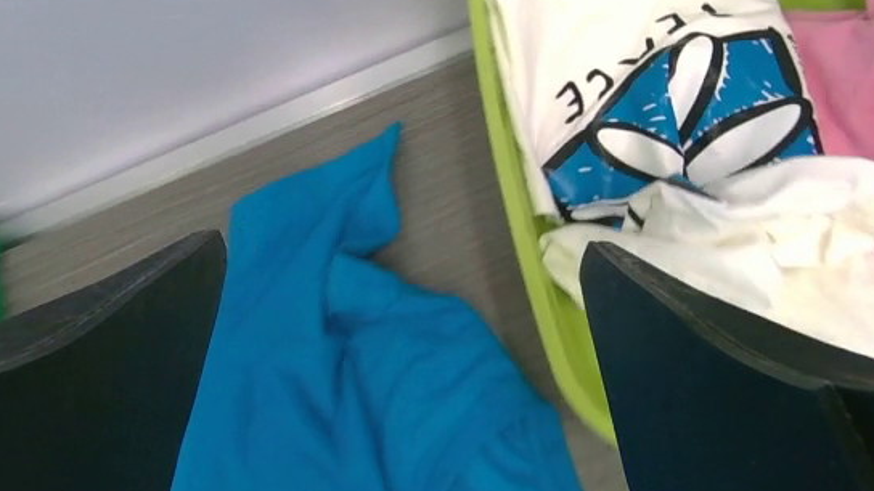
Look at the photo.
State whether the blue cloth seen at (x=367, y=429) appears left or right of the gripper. left
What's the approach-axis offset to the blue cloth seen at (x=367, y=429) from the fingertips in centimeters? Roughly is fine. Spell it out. five centimetres
